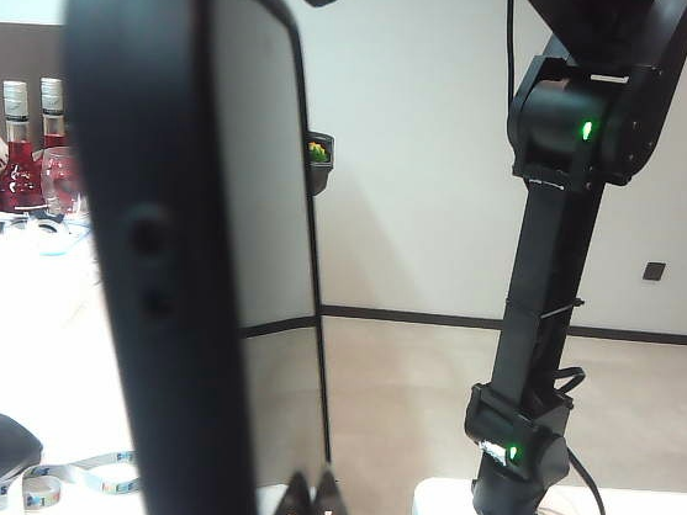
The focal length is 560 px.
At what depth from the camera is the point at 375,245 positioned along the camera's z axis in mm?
2321

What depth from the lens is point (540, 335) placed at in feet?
1.39

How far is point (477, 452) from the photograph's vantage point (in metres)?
1.71

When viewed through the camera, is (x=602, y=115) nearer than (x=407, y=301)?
Yes

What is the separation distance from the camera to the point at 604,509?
51.1 cm

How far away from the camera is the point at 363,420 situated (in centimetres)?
178.5

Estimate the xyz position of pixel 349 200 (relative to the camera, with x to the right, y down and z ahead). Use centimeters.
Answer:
(2.5, -23.0, 225.1)

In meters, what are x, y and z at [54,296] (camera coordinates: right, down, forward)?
(-0.362, 0.049, 0.707)

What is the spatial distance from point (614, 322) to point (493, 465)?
2.20 metres

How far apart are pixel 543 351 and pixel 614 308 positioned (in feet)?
7.26

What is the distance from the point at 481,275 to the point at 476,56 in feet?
2.86

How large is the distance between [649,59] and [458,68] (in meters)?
1.84

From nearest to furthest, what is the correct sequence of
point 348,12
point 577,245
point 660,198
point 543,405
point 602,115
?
point 602,115 → point 577,245 → point 543,405 → point 348,12 → point 660,198

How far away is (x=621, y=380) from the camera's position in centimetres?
217.4

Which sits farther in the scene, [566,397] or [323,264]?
[323,264]

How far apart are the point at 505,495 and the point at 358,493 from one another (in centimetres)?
109.9

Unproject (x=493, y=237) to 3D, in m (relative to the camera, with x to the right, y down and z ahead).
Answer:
(0.620, -0.084, 2.307)

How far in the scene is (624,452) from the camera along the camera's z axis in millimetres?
1752

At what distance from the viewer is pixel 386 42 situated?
203.4cm

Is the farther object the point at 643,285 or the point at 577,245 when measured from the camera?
the point at 643,285

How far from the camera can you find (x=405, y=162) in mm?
2194

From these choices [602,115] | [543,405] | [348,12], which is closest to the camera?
[602,115]

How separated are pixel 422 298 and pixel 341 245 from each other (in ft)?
1.40
